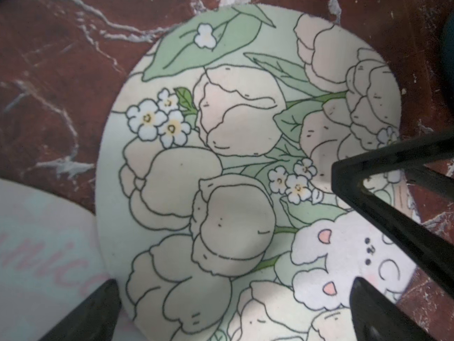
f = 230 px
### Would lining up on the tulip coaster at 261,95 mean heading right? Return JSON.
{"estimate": true}

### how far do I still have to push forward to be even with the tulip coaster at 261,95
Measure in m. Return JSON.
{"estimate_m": 0.06}

